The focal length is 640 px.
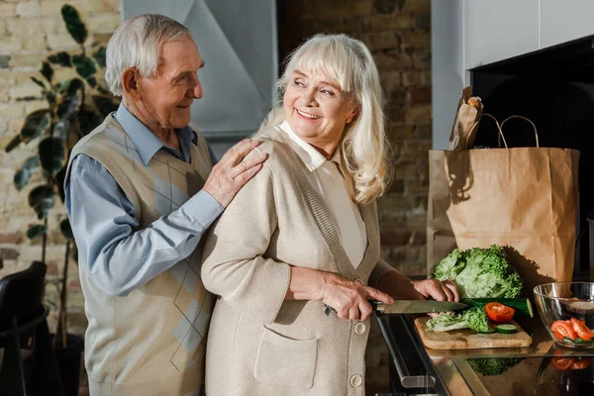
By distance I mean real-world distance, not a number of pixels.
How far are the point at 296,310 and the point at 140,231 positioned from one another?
37 centimetres

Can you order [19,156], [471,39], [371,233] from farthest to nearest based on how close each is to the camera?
[19,156]
[471,39]
[371,233]

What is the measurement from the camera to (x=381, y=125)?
1532mm

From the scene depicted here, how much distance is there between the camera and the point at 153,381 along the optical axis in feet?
4.80

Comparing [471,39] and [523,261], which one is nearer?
[523,261]

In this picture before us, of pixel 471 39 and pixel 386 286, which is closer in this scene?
pixel 386 286

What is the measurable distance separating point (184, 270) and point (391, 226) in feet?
5.41

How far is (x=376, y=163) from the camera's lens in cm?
152

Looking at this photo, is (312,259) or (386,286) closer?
(312,259)

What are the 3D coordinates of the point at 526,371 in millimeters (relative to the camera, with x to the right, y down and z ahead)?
(439, 333, 1230)

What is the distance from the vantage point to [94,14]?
300 centimetres

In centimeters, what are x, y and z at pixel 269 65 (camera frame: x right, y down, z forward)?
(-11, -51, 250)

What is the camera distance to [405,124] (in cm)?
291

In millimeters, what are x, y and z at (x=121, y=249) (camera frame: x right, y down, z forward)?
(-356, 105, 1302)

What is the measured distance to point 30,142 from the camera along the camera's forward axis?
308cm

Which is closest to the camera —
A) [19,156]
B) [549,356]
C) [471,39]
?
[549,356]

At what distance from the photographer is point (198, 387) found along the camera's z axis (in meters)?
1.56

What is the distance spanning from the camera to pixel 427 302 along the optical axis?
1464 millimetres

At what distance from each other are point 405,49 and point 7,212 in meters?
2.07

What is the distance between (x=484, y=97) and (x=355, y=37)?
0.99 metres

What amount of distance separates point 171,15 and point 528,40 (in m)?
1.47

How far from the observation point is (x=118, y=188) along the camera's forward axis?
1.38 m

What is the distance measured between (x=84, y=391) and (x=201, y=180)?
6.63ft
